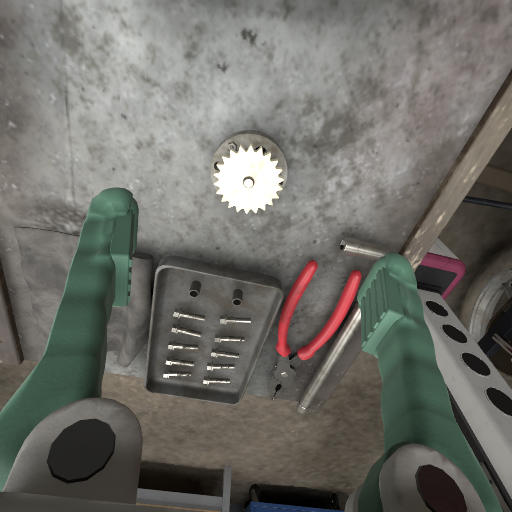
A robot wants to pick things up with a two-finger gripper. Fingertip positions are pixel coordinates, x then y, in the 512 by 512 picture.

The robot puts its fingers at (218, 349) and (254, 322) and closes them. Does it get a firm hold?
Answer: No

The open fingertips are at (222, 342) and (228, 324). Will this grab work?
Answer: Yes

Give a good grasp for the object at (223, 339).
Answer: [[228, 343], [234, 325]]

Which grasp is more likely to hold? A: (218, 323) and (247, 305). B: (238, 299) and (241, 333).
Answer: A

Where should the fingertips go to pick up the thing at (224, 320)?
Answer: [[233, 325], [237, 304]]

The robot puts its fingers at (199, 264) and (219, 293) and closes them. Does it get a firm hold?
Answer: No

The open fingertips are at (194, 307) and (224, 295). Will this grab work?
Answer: No

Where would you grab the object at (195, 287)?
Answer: [[183, 273], [203, 296]]

